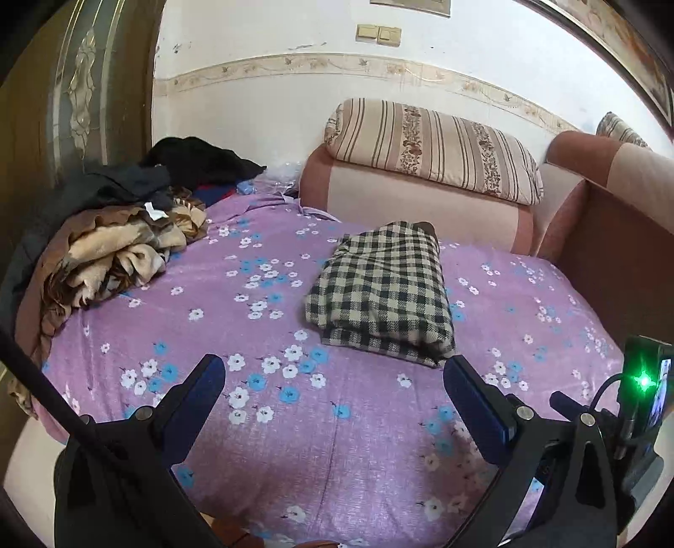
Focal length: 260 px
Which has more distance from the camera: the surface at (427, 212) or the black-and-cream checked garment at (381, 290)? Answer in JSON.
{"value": "surface at (427, 212)"}

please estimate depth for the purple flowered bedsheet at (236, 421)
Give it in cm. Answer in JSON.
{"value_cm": 22.9}

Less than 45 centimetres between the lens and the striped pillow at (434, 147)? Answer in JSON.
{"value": false}

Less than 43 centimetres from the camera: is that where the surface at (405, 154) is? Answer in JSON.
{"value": false}

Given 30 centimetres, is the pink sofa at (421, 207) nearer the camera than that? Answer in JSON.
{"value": false}

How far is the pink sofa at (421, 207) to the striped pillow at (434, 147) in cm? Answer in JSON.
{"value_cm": 19.5}

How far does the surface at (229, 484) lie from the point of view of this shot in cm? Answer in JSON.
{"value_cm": 17.3}

